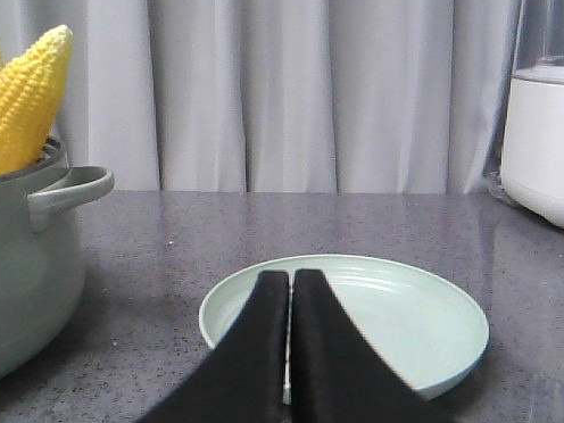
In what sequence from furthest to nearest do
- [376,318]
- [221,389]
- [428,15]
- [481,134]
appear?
[481,134]
[428,15]
[376,318]
[221,389]

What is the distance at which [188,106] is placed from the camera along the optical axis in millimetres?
782

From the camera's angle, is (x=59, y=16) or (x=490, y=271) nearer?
(x=490, y=271)

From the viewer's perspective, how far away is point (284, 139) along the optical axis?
790 millimetres

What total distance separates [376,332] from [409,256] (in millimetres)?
173

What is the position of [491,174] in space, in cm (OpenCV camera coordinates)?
(28.4, -5.0, 76.0)

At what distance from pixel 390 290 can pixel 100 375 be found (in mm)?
226

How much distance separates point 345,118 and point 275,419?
728 mm

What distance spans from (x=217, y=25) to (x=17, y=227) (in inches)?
18.28

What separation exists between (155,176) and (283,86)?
222 mm

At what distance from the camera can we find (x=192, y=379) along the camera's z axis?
7.8 centimetres

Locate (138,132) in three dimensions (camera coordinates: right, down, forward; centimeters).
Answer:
(-19.9, -10.9, 77.9)

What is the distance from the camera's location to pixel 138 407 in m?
0.348

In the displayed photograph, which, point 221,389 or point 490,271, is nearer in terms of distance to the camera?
point 221,389

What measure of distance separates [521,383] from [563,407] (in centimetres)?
2.8

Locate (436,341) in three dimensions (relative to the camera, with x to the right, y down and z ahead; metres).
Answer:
(0.105, 0.089, 0.393)

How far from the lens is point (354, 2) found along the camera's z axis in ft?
2.390

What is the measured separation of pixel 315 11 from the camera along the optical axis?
71.2 cm

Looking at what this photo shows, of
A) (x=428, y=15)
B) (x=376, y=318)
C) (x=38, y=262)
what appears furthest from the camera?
(x=428, y=15)

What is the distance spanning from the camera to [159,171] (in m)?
0.808

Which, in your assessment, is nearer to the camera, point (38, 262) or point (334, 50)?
point (38, 262)

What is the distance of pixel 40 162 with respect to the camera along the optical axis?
360 millimetres

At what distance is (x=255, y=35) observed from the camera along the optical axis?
2.440 ft
